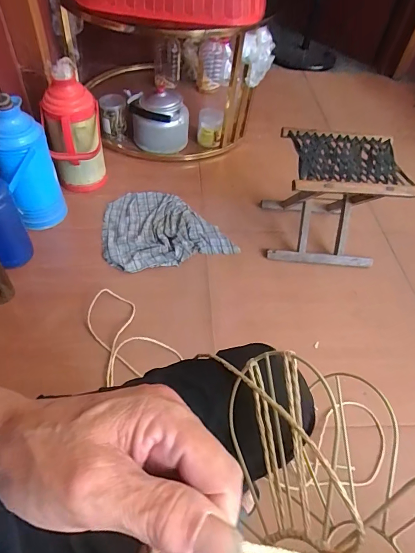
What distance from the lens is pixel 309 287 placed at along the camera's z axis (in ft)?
3.421

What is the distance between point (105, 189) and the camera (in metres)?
1.261

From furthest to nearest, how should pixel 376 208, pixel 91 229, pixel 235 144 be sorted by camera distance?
pixel 235 144, pixel 376 208, pixel 91 229

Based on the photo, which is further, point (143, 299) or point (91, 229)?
point (91, 229)

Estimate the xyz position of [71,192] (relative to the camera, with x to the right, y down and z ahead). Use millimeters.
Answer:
(-447, -275, 1170)

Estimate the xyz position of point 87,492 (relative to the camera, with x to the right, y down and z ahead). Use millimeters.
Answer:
(-50, 90, 157)

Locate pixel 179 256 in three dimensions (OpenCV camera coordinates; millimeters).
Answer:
(-84, -61, 1066)

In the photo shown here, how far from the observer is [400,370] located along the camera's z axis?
92.7 cm

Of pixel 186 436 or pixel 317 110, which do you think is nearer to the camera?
pixel 186 436

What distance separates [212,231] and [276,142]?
0.659m

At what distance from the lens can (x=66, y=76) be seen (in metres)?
0.927

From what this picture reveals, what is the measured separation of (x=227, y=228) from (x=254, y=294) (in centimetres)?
28.2

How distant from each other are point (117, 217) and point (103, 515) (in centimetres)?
106.1

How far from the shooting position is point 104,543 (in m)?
0.361

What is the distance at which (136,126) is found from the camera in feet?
4.205

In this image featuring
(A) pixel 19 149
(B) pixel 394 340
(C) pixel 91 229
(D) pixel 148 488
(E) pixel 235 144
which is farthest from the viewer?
(E) pixel 235 144

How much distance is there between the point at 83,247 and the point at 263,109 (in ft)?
3.557

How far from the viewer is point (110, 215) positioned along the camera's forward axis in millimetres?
1134

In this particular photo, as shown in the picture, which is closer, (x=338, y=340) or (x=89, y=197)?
(x=338, y=340)

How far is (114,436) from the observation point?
179 mm

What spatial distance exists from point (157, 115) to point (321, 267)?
0.735m

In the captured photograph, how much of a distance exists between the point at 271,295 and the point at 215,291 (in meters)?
0.155

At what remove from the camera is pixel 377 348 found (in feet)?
3.137
